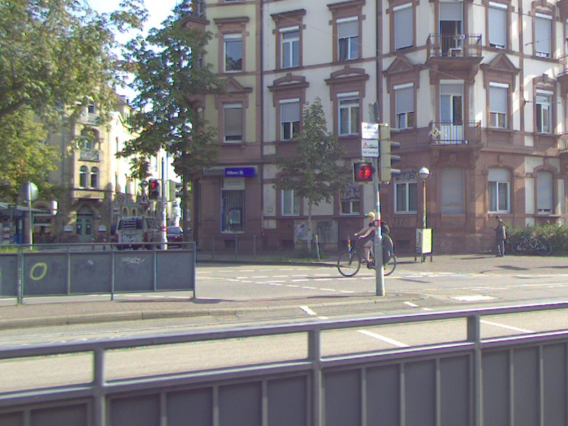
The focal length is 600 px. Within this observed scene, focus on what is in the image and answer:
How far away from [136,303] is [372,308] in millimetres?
3710

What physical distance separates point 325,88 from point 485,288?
63.7 ft

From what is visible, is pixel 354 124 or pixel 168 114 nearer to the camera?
pixel 168 114

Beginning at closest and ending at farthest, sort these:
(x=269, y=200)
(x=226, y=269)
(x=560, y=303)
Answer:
1. (x=560, y=303)
2. (x=226, y=269)
3. (x=269, y=200)

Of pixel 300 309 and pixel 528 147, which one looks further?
pixel 528 147

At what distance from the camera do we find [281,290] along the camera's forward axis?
12.6 m

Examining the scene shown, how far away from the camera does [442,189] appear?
26272mm

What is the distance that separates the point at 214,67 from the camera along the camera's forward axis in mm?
32504

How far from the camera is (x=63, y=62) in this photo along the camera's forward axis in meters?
17.0

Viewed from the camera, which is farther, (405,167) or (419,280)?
(405,167)

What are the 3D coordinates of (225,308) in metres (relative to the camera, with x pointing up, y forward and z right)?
(-1.48, 9.96, -0.91)

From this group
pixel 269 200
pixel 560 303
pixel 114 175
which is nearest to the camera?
pixel 560 303

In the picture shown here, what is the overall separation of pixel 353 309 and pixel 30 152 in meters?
47.2

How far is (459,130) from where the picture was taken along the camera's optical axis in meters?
26.1

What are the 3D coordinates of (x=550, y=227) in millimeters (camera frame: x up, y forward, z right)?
(-607, 25070, 11692)

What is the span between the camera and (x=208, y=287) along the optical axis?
44.9 ft

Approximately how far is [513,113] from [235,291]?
63.7ft

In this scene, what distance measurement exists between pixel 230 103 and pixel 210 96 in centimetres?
109

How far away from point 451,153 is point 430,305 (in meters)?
17.3

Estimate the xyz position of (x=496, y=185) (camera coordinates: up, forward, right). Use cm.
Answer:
(122, 2712, 997)

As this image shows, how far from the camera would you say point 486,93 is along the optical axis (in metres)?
26.4

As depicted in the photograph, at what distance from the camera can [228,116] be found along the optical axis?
107 ft

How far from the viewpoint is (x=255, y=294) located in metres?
11.5
